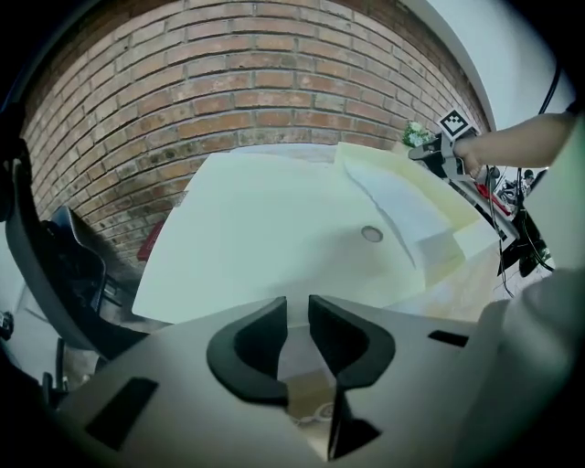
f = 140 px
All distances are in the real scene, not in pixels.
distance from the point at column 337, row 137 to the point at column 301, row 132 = 5.9 inches
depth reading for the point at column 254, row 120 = 13.8 inches
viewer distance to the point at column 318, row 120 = 15.6 inches
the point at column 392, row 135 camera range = 19.2 inches
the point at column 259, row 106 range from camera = 12.8 inches
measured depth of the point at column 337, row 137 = 18.0 inches
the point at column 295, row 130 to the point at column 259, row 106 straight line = 5.6 inches
